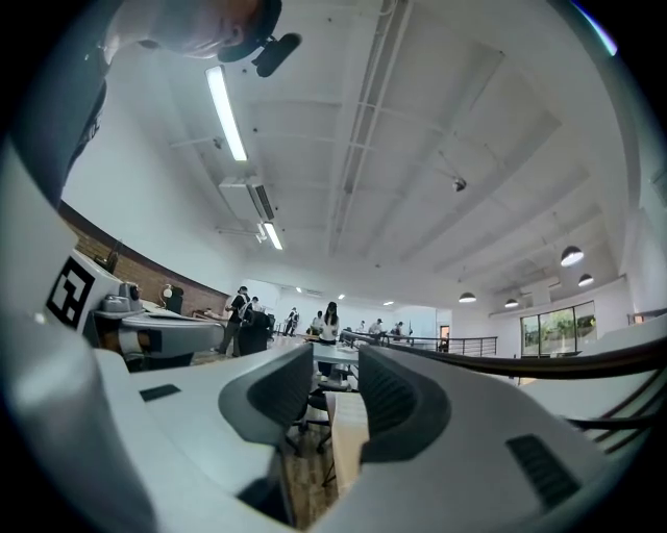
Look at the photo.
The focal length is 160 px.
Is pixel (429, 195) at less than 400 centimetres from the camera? yes
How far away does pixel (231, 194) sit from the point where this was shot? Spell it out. two hundred twenty-seven centimetres
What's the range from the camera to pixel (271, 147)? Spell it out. two hundred eleven centimetres
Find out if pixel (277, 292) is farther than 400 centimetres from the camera yes
